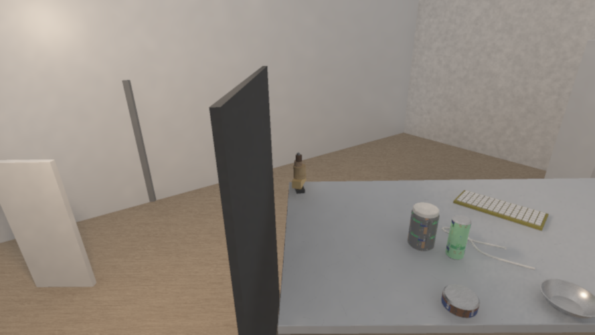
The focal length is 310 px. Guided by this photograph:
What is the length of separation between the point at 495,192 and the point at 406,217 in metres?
0.487

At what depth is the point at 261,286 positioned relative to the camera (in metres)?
1.039

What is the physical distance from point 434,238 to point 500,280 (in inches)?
7.90

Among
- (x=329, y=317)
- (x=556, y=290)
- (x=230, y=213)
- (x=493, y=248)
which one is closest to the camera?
(x=230, y=213)

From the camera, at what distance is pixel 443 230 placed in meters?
1.111

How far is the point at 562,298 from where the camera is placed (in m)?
0.817

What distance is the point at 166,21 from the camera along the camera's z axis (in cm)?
251.4

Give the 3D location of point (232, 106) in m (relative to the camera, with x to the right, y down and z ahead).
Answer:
(-0.134, -0.125, 0.646)

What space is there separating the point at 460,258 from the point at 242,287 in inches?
26.57

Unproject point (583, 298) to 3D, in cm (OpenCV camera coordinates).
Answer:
(73.3, 33.4, 80.2)

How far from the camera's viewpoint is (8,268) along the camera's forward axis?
81.70 inches

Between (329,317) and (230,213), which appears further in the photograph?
(329,317)

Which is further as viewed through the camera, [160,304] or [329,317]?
[160,304]

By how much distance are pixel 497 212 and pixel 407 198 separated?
330mm

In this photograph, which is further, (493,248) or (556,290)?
(493,248)

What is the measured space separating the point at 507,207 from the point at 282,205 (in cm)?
183.6

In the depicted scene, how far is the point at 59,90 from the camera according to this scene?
226.1 cm

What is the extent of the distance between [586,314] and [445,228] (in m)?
0.423

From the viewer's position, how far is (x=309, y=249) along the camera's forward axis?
1032 millimetres

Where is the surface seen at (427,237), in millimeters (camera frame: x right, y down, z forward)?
(409, 221, 986)

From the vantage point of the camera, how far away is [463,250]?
3.135 feet

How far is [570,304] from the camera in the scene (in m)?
0.799

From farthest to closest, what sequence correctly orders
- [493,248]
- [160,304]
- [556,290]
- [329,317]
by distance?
1. [160,304]
2. [493,248]
3. [556,290]
4. [329,317]
